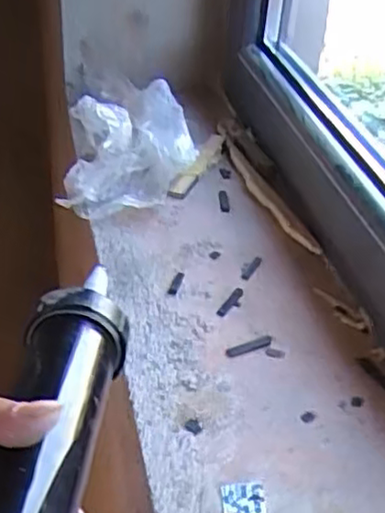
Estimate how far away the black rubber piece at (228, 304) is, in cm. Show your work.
Endpoints: (242, 289), (220, 316)
Real size ≈ 3.5 cm
Apparent size = sqrt((242 - 220)^2 + (316 - 289)^2) = 35 px
Focal length ≈ 690 px
Depth = focal length * real size / apparent size = 690 * 3.5 / 35 = 69.0 cm
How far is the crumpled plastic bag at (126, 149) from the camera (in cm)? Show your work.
Endpoints: (165, 80), (57, 203)
Real size ≈ 20.0 cm
Apparent size = sqrt((165 - 57)^2 + (203 - 80)^2) = 164 px
Depth = focal length * real size / apparent size = 690 * 20.0 / 164 = 84.1 cm
